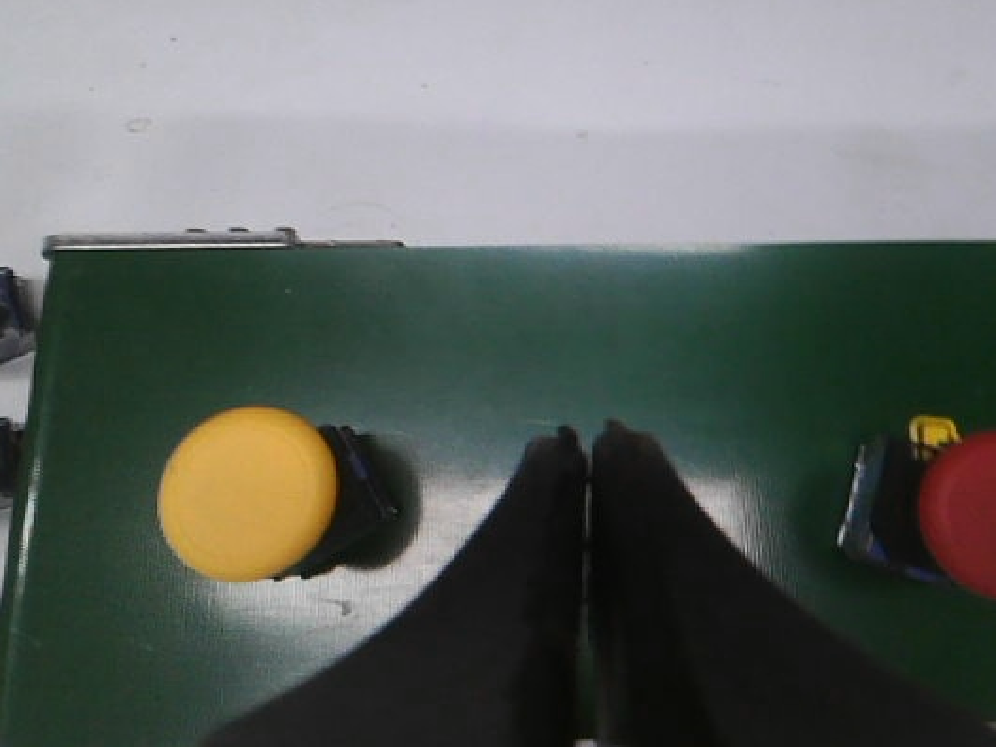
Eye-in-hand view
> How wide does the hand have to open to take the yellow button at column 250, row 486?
About 1.5in, judging by the image.
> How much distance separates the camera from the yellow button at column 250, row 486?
Around 8.1in.
